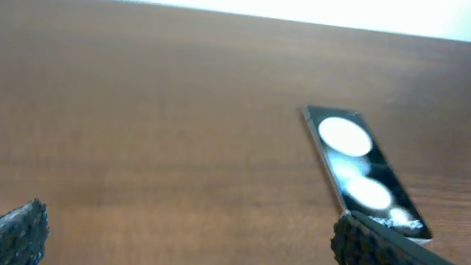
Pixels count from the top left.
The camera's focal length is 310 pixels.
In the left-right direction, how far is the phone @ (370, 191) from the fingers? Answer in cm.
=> Measured left/right from the fingertips, the phone @ (370, 191) sits 16 cm right.
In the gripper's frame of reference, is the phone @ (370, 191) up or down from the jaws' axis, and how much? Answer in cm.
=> For the arm to point straight at the phone @ (370, 191), its up/down shift in the gripper's frame is 12 cm down.
